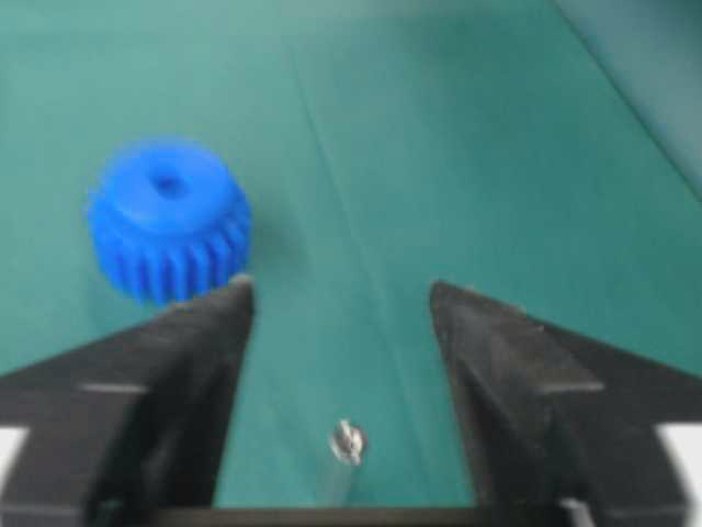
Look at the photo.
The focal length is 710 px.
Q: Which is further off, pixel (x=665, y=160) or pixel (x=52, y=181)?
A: pixel (x=665, y=160)
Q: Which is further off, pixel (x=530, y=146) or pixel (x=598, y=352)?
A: pixel (x=530, y=146)
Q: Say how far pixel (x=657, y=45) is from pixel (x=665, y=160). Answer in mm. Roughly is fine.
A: 82mm
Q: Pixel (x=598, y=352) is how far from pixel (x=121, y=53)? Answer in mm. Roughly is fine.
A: 377mm
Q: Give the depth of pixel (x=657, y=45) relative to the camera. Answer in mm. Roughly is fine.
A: 437mm
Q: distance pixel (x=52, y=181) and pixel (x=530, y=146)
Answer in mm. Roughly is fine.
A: 252mm
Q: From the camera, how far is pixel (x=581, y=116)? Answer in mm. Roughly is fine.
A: 425mm
